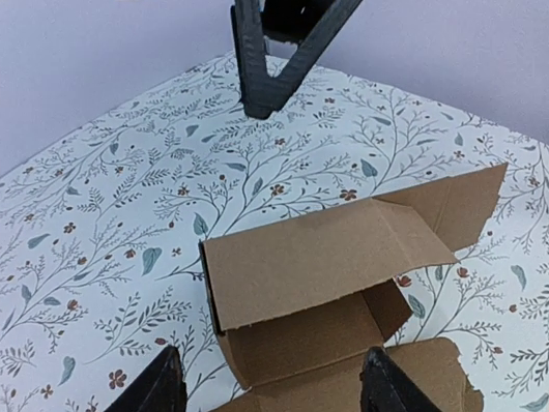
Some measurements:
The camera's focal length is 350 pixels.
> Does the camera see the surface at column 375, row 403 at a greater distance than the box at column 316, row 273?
No.
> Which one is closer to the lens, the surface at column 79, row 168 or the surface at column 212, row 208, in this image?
I'd say the surface at column 212, row 208.
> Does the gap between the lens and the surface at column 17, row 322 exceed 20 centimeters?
Yes.
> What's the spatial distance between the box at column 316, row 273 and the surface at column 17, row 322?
30.0 centimeters or so.
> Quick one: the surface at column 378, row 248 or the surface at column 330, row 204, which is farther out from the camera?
It's the surface at column 330, row 204.
